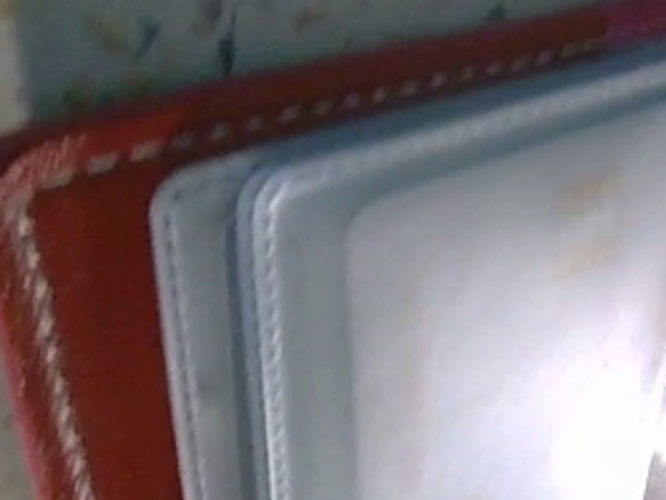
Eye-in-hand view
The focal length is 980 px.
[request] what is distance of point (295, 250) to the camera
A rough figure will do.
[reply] about 0.08 m
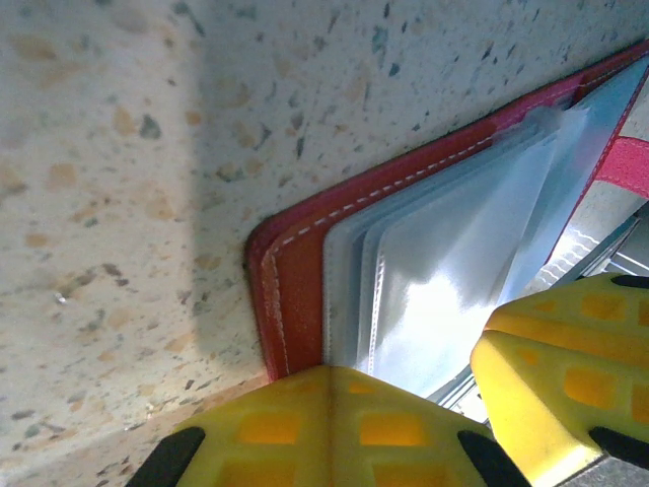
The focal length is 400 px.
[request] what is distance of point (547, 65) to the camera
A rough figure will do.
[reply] about 0.09 m
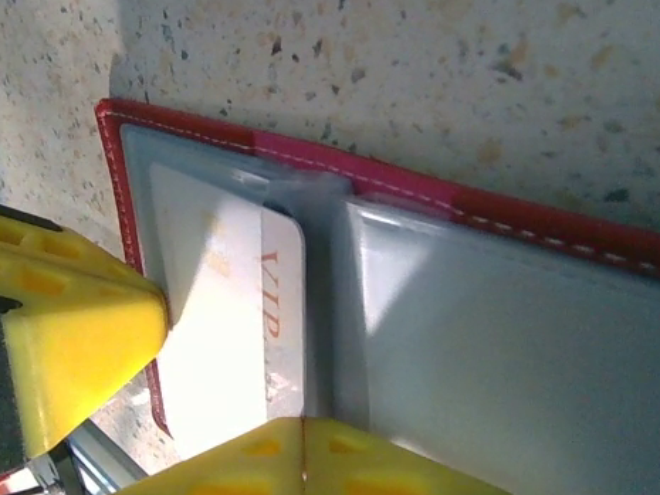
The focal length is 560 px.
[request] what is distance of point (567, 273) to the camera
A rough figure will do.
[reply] about 0.07 m
